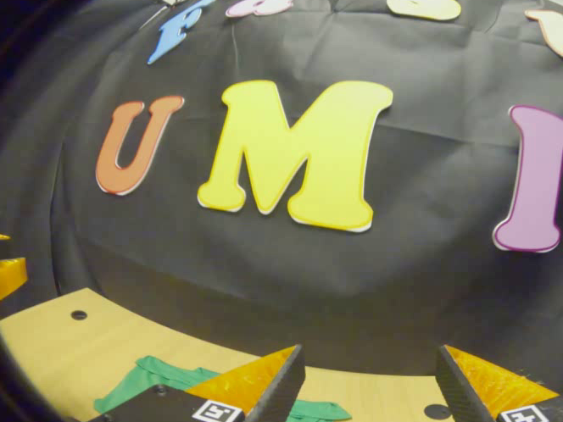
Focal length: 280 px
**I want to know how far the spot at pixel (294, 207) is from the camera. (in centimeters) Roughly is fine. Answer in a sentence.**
In this image, the depth of the spot at pixel (294, 207) is roughly 47 centimeters.

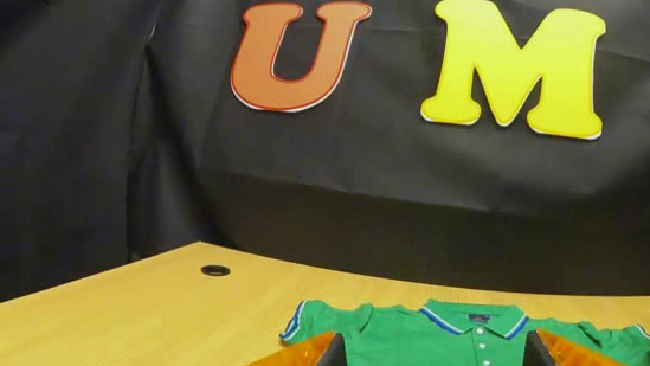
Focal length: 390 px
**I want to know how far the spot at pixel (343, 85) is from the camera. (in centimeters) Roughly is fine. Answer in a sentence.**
In this image, the depth of the spot at pixel (343, 85) is roughly 72 centimeters.

